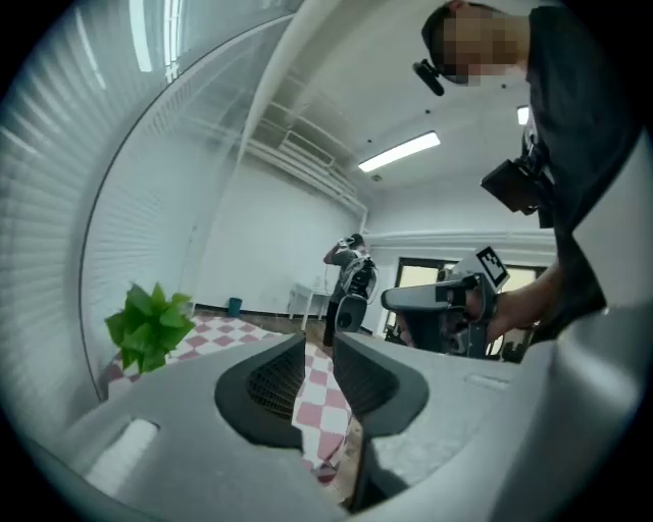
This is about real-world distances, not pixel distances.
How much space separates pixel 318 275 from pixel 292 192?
1.904m

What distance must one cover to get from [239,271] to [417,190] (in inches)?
157.23

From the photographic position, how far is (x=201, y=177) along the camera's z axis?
834 mm

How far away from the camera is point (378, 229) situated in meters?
3.610

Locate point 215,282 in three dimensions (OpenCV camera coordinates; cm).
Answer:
(-174.3, 37.6, 216.4)

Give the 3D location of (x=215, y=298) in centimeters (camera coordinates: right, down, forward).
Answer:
(-176.8, 63.1, 217.1)

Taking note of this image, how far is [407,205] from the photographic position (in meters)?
3.121

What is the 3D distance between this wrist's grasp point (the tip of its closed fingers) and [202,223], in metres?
1.827

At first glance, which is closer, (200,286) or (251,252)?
(200,286)

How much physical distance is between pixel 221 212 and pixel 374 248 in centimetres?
338.4

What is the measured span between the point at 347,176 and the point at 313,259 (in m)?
1.970

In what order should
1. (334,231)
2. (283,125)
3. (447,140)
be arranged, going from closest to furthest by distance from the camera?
(447,140) < (283,125) < (334,231)

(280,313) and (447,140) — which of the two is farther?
(280,313)

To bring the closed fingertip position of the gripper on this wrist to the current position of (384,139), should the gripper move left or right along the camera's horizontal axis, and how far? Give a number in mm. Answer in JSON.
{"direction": "right", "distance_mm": 1010}

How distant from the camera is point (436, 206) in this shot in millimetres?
2652

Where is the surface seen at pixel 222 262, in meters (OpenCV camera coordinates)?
(-1.637, 0.047, 2.229)

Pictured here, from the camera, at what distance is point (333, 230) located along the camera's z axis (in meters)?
3.676

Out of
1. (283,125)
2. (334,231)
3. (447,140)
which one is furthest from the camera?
(334,231)

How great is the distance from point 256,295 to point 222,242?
109.7cm

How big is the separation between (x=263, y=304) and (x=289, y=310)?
57.0 cm

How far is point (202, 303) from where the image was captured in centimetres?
202.6

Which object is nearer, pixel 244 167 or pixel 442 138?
pixel 442 138

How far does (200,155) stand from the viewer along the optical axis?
64.9 cm

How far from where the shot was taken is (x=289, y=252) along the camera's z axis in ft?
9.841

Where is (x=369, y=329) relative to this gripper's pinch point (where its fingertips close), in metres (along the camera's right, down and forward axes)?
(1.062, 1.600, 3.242)

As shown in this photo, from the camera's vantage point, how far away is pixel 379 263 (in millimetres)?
3639

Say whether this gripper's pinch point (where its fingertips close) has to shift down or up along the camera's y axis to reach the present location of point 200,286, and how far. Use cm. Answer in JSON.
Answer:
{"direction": "down", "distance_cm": 37.4}
